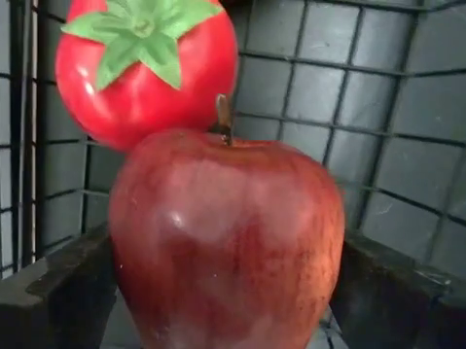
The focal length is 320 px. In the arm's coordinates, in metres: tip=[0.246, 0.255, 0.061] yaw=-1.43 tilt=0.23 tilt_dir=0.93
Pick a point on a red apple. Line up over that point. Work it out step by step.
Red apple: pixel (226, 244)
Where the gripper would land: (218, 232)
Error right in the image ~ 0.005 m
Error up in the image ~ 0.012 m, ignoring height (the point only appears below the landing spot because of the viewpoint)
Image right, in the arm's axes = (cos(yaw), sin(yaw)) = (cos(-1.43), sin(-1.43)) = (0.140, -0.990)
Image up, in the arm's axes = (-sin(yaw), cos(yaw)) = (0.990, 0.140)
Move = error right * image right + error up * image up = 0.005 * (0.140, -0.990) + 0.012 * (0.990, 0.140) = (0.013, -0.003) m
Target = tip + move = (0.246, 0.255) + (0.013, -0.003) = (0.259, 0.252) m
Length of the move = sqrt(0.013**2 + (-0.003)**2) = 0.013 m
Already lined up (within 0.02 m)? 0.013 < 0.02, so yes
